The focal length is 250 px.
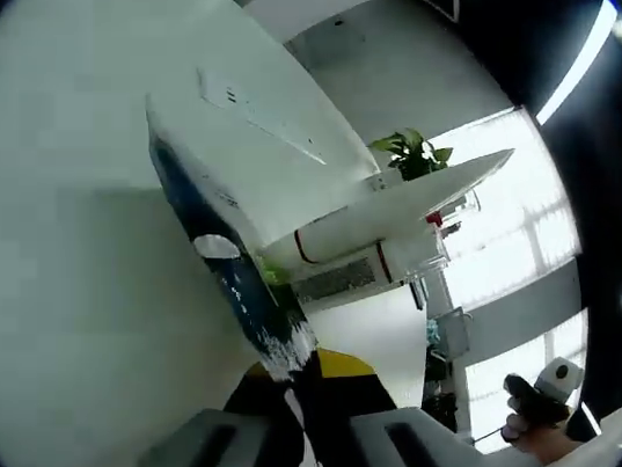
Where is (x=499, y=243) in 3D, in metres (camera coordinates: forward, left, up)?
(1.859, -1.834, -0.091)

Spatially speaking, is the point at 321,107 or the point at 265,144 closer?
the point at 265,144

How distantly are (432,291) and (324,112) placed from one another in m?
2.009

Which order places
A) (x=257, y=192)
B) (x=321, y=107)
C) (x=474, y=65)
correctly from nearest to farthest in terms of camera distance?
(x=257, y=192) < (x=321, y=107) < (x=474, y=65)

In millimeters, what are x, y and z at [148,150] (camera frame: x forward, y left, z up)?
(117, 97, 51)

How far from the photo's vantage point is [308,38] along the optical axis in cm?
249.0

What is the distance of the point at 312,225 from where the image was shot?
15.8cm

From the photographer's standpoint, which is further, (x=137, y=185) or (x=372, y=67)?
(x=372, y=67)

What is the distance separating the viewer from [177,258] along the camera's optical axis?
114 millimetres

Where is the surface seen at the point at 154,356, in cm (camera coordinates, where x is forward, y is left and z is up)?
(8.1, 6.8, -5.4)

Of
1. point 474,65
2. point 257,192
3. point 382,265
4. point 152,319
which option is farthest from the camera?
point 474,65

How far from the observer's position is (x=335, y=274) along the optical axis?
152mm

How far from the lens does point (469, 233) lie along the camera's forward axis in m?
1.996

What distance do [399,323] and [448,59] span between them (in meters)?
2.899

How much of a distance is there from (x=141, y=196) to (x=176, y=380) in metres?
0.094

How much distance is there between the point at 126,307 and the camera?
8.0 cm

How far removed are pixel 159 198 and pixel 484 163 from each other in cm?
17.8

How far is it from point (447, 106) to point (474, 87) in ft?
1.475

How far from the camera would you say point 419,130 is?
6.938ft

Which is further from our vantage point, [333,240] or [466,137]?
[466,137]

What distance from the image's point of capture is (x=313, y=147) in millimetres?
413

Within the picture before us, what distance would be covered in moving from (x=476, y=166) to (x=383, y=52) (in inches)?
118.36

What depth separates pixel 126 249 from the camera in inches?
3.54
